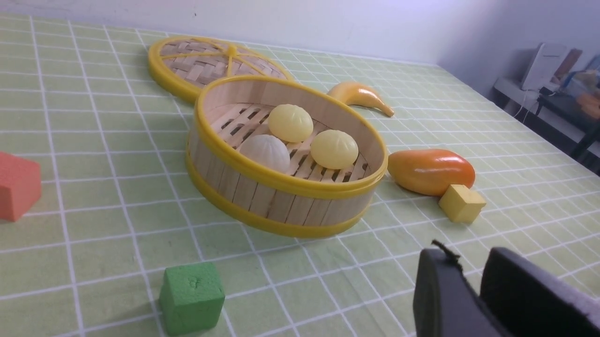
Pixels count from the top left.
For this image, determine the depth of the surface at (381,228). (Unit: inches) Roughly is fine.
18in.
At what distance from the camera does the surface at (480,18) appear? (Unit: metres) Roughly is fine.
1.23m.
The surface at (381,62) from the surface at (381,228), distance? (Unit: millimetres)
675mm.
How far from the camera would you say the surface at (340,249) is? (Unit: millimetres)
414mm.
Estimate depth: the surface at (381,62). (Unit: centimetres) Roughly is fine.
104cm.
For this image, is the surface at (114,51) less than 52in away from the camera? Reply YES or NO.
YES.
